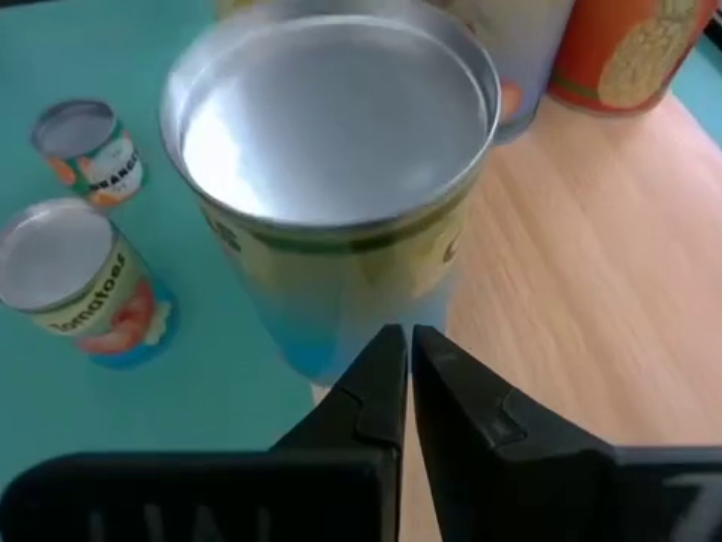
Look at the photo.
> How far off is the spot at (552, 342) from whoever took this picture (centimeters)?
approx. 17.1 cm
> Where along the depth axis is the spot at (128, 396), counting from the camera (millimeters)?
approx. 314 mm
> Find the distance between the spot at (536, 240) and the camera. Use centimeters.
approx. 19.1 cm
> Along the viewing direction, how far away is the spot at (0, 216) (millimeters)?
approx. 390 mm
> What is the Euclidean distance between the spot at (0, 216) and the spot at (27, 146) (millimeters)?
approx. 73 mm
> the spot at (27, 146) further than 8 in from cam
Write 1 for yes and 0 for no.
1
